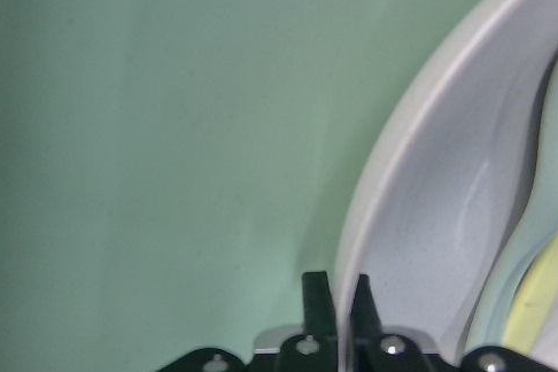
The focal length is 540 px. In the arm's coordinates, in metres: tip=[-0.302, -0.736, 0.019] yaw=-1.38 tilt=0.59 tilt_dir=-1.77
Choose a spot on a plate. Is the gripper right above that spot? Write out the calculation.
Plate: at (442, 190)
Going straight down, the gripper lands at: (301, 273)
Error right in the picture ~ 0.049 m
Error up in the picture ~ 0.022 m
Picture right, in the arm's axes = (cos(yaw), sin(yaw)) = (cos(-1.38), sin(-1.38)) = (0.190, -0.982)
Picture up, in the arm's axes = (-sin(yaw), cos(yaw)) = (0.982, 0.190)
Move = error right * picture right + error up * picture up = 0.049 * (0.190, -0.982) + 0.022 * (0.982, 0.190) = (0.031, -0.044) m
Target = tip + move = (-0.302, -0.736) + (0.031, -0.044) = (-0.271, -0.780) m
Length of the move = sqrt(0.031**2 + (-0.044)**2) = 0.054 m
Lined up (within 0.02 m)? 0.054 >= 0.02, so no
